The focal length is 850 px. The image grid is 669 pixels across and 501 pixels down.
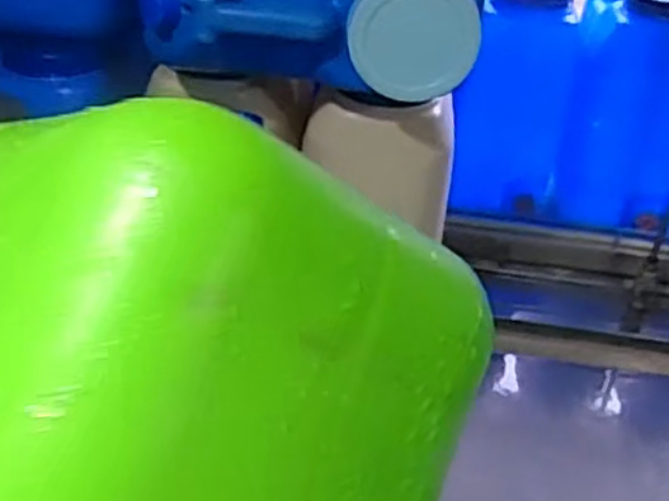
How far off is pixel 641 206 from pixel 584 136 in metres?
0.164

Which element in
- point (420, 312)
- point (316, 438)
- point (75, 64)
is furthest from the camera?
point (75, 64)

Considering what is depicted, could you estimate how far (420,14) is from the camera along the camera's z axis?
0.808 metres

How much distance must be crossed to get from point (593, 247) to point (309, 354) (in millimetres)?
1325

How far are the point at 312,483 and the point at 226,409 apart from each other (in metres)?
0.037

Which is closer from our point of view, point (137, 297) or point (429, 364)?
point (137, 297)

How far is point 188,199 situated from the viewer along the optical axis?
22.5cm

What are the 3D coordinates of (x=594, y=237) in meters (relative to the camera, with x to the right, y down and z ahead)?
(0.457, -0.022, 1.491)

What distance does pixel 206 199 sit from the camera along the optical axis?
0.227m

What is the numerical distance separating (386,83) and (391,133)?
0.134 m

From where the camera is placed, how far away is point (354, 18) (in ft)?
2.683

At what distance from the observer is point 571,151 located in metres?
1.493

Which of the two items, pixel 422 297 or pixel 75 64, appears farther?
pixel 75 64

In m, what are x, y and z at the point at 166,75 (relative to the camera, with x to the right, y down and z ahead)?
(-0.199, -0.208, 1.021)

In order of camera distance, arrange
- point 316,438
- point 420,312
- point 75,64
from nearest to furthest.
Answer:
point 316,438 < point 420,312 < point 75,64

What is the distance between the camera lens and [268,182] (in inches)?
9.39

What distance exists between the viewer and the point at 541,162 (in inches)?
59.53

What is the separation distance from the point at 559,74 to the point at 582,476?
674mm

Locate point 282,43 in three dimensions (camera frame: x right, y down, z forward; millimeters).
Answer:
(-51, -204, 843)

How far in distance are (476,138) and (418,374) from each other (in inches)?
50.54

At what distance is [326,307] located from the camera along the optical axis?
24.3cm

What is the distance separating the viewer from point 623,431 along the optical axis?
1191 millimetres

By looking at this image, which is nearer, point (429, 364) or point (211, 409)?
point (211, 409)
